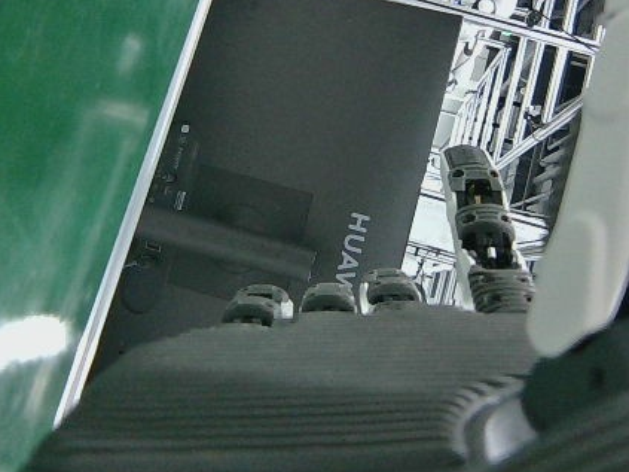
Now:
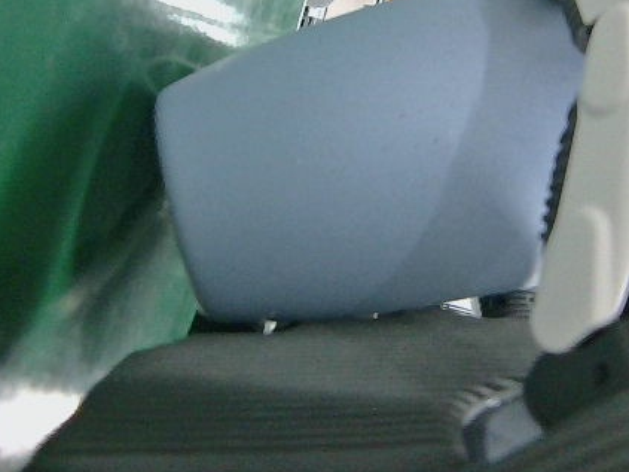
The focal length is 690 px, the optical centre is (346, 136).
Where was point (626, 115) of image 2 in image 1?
moved
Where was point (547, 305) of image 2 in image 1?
on the gripper
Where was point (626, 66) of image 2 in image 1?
moved
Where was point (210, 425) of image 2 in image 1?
on the gripper
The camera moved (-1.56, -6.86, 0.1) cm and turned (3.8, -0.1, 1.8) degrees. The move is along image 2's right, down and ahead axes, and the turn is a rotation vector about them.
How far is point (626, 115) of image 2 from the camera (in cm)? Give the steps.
In image 1: it moved, so can't triangulate
Depth: about 7.9 cm
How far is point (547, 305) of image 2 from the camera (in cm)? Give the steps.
In image 1: it moves with the camera, so can't triangulate
Depth: about 8.0 cm
